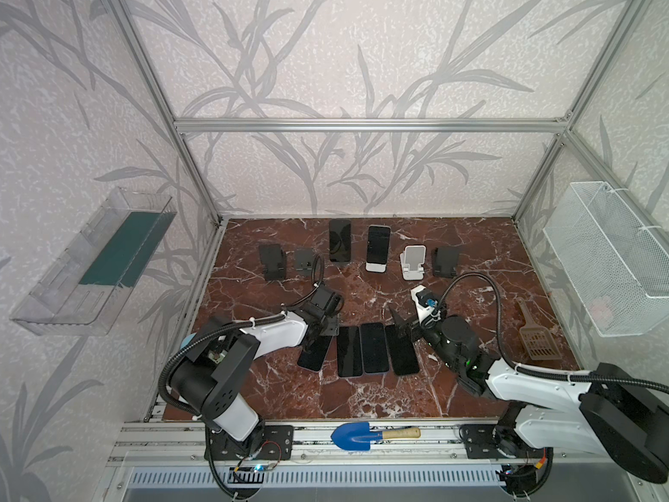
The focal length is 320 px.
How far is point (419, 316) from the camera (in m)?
0.727
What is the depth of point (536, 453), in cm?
74.0
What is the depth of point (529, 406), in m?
0.654
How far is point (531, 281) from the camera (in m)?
1.064
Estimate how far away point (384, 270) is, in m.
1.082
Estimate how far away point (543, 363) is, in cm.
89.2
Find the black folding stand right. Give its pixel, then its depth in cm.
(445, 258), 103.7 cm
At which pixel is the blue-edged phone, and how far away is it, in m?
(373, 334), 0.926 m
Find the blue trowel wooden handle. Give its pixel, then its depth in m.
(356, 436), 0.770 m
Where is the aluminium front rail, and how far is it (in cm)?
(440, 442), 77.1 cm
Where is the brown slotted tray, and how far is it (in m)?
(539, 343), 0.920 m
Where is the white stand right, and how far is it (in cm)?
(413, 259), 103.7 cm
